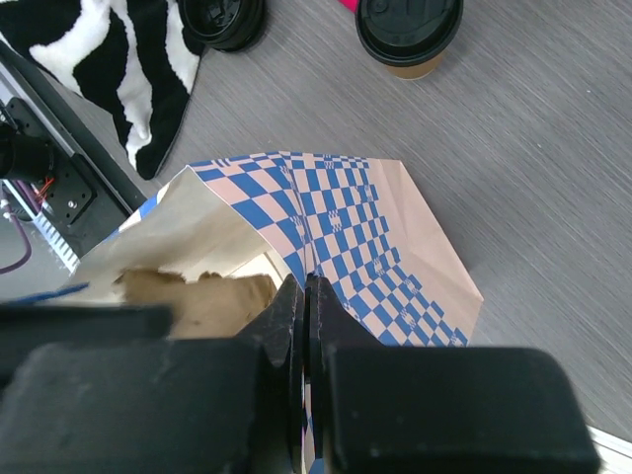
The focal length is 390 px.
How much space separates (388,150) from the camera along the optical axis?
423mm

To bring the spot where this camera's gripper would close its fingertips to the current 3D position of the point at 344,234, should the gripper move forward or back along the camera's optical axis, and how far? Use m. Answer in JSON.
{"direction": "forward", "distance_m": 0.053}

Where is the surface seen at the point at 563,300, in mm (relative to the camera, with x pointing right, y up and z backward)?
(248, -65, -386)

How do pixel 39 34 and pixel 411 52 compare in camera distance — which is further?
pixel 39 34

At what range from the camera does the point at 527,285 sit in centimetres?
39.4

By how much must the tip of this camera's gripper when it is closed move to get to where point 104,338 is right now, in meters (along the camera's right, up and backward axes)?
(-0.081, -0.022, -0.001)

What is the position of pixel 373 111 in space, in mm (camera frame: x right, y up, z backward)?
(62, 138, -424)

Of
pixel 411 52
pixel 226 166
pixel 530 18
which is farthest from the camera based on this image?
pixel 530 18

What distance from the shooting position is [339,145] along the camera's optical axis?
438 millimetres

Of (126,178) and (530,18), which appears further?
(126,178)

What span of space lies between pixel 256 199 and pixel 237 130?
359 millimetres

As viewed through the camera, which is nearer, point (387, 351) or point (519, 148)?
point (387, 351)

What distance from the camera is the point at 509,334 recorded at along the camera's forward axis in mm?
402

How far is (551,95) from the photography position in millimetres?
376

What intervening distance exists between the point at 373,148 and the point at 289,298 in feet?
1.124

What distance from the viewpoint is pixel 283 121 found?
1.490 ft

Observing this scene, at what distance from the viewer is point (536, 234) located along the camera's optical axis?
0.389m

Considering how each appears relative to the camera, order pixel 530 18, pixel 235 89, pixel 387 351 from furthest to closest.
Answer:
pixel 235 89 → pixel 530 18 → pixel 387 351

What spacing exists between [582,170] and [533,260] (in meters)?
0.098

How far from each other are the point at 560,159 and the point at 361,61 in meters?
0.228

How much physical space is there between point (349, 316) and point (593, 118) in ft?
1.298

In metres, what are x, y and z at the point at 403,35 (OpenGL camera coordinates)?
(0.070, 0.163, -0.311)

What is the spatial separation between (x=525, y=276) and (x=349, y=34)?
32.2 cm

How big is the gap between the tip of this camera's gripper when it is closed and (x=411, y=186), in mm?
265

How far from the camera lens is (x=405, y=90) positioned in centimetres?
41.4

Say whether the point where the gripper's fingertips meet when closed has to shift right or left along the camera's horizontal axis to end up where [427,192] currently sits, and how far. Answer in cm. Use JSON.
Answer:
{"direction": "right", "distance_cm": 12.1}

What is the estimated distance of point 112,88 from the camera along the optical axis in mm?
436
